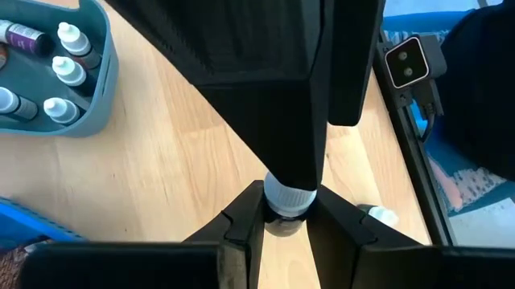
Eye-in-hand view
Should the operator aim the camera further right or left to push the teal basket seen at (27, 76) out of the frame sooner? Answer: right
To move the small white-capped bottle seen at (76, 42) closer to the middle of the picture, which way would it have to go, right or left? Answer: right
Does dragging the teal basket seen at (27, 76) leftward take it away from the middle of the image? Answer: yes
